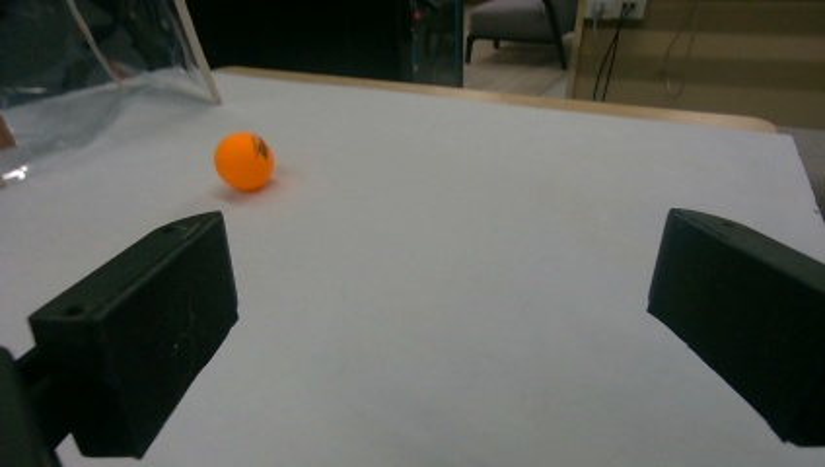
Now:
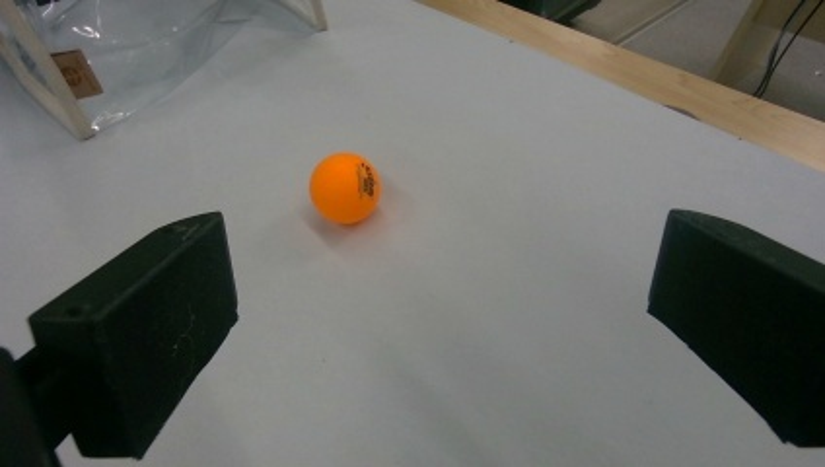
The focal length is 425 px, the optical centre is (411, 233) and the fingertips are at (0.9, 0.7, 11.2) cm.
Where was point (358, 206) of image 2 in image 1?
[256, 167]
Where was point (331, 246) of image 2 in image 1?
[238, 206]
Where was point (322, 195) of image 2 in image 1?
[224, 164]
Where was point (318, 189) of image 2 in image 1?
[220, 160]
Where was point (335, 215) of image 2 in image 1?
[238, 180]
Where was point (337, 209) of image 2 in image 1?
[239, 174]
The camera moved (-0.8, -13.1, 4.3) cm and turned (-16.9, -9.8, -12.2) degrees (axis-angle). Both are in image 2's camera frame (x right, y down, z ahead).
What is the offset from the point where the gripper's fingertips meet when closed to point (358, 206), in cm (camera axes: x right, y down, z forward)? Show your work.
Same point in image 1: (256, 167)
Lens distortion: small
With the camera's turn undone = (256, 167) rotated by (16.9, 9.8, 12.2) degrees = (355, 9)
Disparity in y = 9 - 206 = -197 px
Pixels from centre = 9 - 233 = -224 px
Depth = (focal length * move down - pixels from centre * move ahead) / disparity = (425 * (-13.1) - (-224) * 4.3) / (-197) = (-5567.5 - (-963.2)) / (-197) = -4604.3 / (-197) = 23.4 cm
Right of the camera = (x - centre x) * depth / focal length = (358 - 411) * 23.4 / 425 = -2.9 cm
Down from the camera = (y - centre y) * depth / focal length = (206 - 233) * 23.4 / 425 = -1.5 cm
Offset = (right, down, depth) - fingertips = (-2.9, -1.5, 23.4) - (0.9, 0.7, 11.2) = (-3.8, -2.2, 12.2) cm
Between the fingers? no
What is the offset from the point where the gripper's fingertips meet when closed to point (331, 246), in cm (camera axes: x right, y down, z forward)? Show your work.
Same point in image 1: (238, 206)
Lens distortion: small
With the camera's turn undone = (238, 206) rotated by (16.9, 9.8, 12.2) degrees = (331, 49)
Disparity in y = 49 - 246 = -197 px
Pixels from centre = 49 - 233 = -184 px
Depth = (focal length * move down - pixels from centre * move ahead) / disparity = (425 * (-13.1) - (-184) * 4.3) / (-197) = (-5567.5 - (-791.2)) / (-197) = -4776.3 / (-197) = 24.2 cm
Right of the camera = (x - centre x) * depth / focal length = (331 - 411) * 24.2 / 425 = -4.6 cm
Down from the camera = (y - centre y) * depth / focal length = (246 - 233) * 24.2 / 425 = 0.7 cm
Offset = (right, down, depth) - fingertips = (-4.6, 0.7, 24.2) - (0.9, 0.7, 11.2) = (-5.5, 0.0, 13.0) cm
Between the fingers? no
